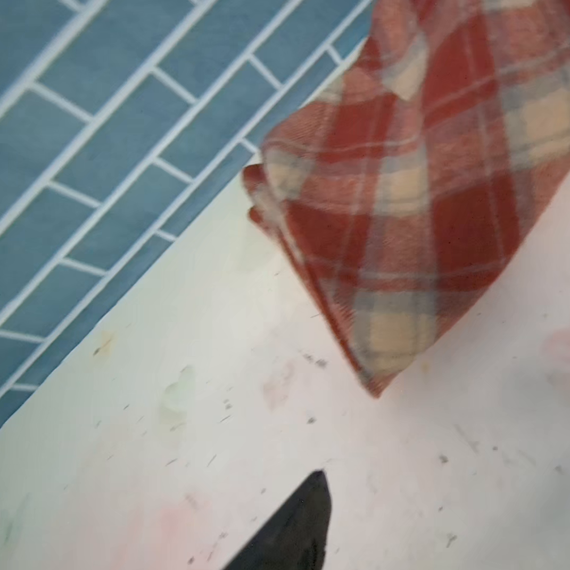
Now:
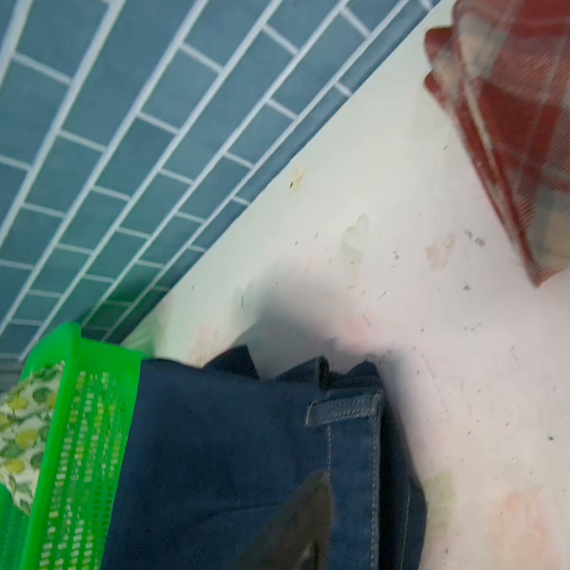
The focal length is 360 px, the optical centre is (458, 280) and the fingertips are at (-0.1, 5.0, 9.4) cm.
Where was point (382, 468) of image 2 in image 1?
out of view
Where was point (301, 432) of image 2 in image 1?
out of view
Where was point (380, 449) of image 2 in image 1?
out of view
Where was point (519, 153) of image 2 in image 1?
[332, 262]
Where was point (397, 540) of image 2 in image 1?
out of view
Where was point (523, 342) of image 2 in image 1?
[380, 467]
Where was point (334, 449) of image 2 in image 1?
out of view
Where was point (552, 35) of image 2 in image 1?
[355, 158]
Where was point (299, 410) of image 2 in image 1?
out of view
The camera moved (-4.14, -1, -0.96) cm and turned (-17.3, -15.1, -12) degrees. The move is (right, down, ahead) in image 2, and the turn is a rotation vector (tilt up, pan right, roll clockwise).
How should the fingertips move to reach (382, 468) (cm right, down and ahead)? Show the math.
Same point in image 1: out of view, so can't triangulate
Estimated depth ~ 22.9 cm
Right of the camera ~ -4.9 cm
Down from the camera ~ 11.2 cm
From the fingertips = (right, down, depth) - fingertips = (-4.9, 11.2, 22.9) - (-0.1, 5.0, 9.4) = (-4.8, 6.2, 13.5) cm
Would closing now pinch that exact spot? no
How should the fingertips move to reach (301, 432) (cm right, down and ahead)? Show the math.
Same point in image 1: out of view, so can't triangulate
Estimated depth ~ 26.0 cm
Right of the camera ~ -11.4 cm
Down from the camera ~ 10.3 cm
From the fingertips = (right, down, depth) - fingertips = (-11.4, 10.3, 26.0) - (-0.1, 5.0, 9.4) = (-11.3, 5.3, 16.6) cm
Would closing now pinch that exact spot? no
